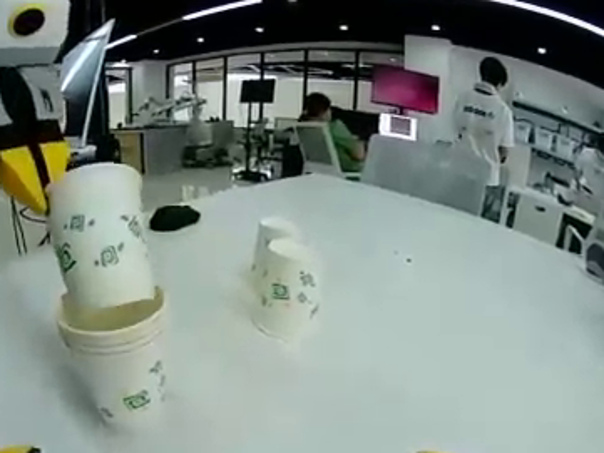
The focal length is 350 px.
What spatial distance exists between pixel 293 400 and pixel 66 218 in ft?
0.709

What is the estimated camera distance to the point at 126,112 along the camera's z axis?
193.55 inches

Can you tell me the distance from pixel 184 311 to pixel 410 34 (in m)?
5.364

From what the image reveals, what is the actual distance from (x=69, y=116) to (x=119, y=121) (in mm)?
5202

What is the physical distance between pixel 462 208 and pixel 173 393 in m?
1.058

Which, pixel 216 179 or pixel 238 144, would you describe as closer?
pixel 216 179

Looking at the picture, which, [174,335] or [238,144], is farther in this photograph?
[238,144]

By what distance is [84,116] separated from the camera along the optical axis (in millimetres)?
504

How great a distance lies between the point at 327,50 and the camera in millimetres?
5313

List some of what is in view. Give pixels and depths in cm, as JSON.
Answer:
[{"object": "white table", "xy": [439, 358], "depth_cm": 33.5}]

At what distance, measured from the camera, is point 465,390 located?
289mm

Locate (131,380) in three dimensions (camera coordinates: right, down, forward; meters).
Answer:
(-0.102, 0.093, 0.179)

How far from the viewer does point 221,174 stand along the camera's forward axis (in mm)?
4920

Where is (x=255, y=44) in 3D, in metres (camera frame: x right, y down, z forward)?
(-0.613, -3.099, 5.320)

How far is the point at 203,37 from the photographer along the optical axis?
5.165 meters

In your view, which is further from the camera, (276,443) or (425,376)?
(425,376)

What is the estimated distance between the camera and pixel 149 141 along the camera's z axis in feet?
14.473

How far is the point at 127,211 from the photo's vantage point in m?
0.185
